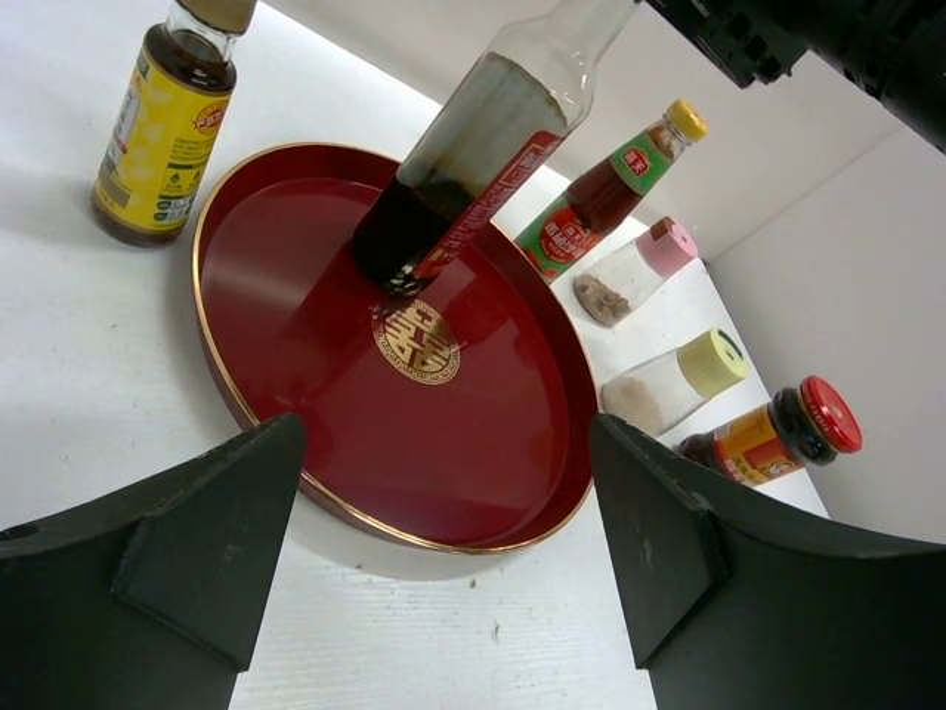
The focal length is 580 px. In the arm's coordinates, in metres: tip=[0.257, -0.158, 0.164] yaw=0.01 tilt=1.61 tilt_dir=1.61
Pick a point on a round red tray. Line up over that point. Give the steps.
Round red tray: at (445, 406)
Spot straight below the gripper: (229, 596)
Gap right in the image ≈ 0.100 m
Gap up in the image ≈ 0.142 m
Image right, in the arm's axes = (cos(yaw), sin(yaw)) = (cos(0.01), sin(0.01)) = (1.000, 0.010)
Image up, in the arm's axes = (-sin(yaw), cos(yaw)) = (-0.010, 1.000)
Move = gap right × image right + gap up × image up = 0.100 × (1.000, 0.010) + 0.142 × (-0.010, 1.000) = (0.099, 0.143) m
Target = tip + move = (0.257, -0.158) + (0.099, 0.143) = (0.356, -0.015) m
Distance to move = √(0.099² + 0.143²) = 0.174 m
Lined up to begin with (within 0.02 m)? 0.174 ≥ 0.02, so no
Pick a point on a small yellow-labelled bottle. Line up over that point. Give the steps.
Small yellow-labelled bottle: at (182, 85)
Spot straight below the gripper: (229, 596)
Gap right in the image ≈ -0.103 m
Gap up in the image ≈ 0.155 m
Image right, in the arm's axes = (cos(yaw), sin(yaw)) = (cos(0.01), sin(0.01)) = (1.000, 0.010)
Image up, in the arm's axes = (-sin(yaw), cos(yaw)) = (-0.010, 1.000)
Move = gap right × image right + gap up × image up = -0.103 × (1.000, 0.010) + 0.155 × (-0.010, 1.000) = (-0.105, 0.154) m
Target = tip + move = (0.257, -0.158) + (-0.105, 0.154) = (0.152, -0.004) m
Distance to move = √((-0.105)² + 0.154²) = 0.186 m
Lined up to begin with (within 0.02 m)? 0.186 ≥ 0.02, so no
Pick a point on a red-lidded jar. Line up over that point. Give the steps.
Red-lidded jar: at (806, 425)
Spot straight below the gripper: (229, 596)
Gap right in the image ≈ 0.355 m
Gap up in the image ≈ 0.171 m
Image right, in the arm's axes = (cos(yaw), sin(yaw)) = (cos(0.01), sin(0.01)) = (1.000, 0.010)
Image up, in the arm's axes = (-sin(yaw), cos(yaw)) = (-0.010, 1.000)
Move = gap right × image right + gap up × image up = 0.355 × (1.000, 0.010) + 0.171 × (-0.010, 1.000) = (0.353, 0.175) m
Target = tip + move = (0.257, -0.158) + (0.353, 0.175) = (0.610, 0.017) m
Distance to move = √(0.353² + 0.175²) = 0.394 m
Lined up to begin with (within 0.02 m)? 0.394 ≥ 0.02, so no
